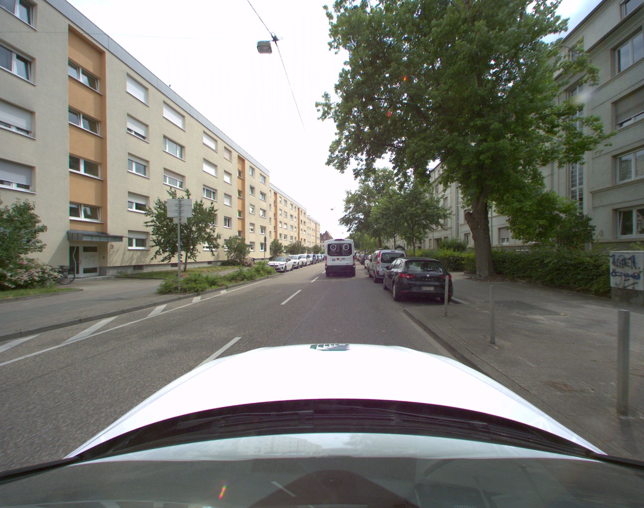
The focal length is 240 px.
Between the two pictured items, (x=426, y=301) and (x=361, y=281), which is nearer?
(x=426, y=301)

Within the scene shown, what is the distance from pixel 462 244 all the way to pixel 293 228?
45.8 metres

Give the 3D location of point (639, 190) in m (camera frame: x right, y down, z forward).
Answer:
(16.08, -3.14, 12.37)

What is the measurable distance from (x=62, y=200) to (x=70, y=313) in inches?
447

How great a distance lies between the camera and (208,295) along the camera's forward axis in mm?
9630

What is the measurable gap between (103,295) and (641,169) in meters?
26.3

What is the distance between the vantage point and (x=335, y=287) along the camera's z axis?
10600 mm

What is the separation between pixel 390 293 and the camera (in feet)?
29.4

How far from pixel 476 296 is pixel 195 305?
29.7ft

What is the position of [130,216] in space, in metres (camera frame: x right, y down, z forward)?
(-14.11, -2.58, 17.34)

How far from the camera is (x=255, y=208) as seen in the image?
36.8m

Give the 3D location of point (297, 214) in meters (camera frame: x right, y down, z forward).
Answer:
(-8.36, -10.48, 68.05)

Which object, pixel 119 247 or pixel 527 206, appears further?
pixel 119 247

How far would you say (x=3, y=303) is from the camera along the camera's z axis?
7.79 metres

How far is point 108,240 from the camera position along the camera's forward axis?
48.7 ft

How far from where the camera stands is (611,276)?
6.67 meters

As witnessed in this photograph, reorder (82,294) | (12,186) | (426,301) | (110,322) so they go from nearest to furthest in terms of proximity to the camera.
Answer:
(110,322)
(426,301)
(82,294)
(12,186)

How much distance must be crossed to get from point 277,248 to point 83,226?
104 feet

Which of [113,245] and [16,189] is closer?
[16,189]

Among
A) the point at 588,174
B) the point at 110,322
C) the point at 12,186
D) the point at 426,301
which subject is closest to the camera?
the point at 110,322

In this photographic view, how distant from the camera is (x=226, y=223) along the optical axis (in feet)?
97.4

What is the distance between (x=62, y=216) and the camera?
13396 millimetres

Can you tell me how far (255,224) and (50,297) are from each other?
2859cm
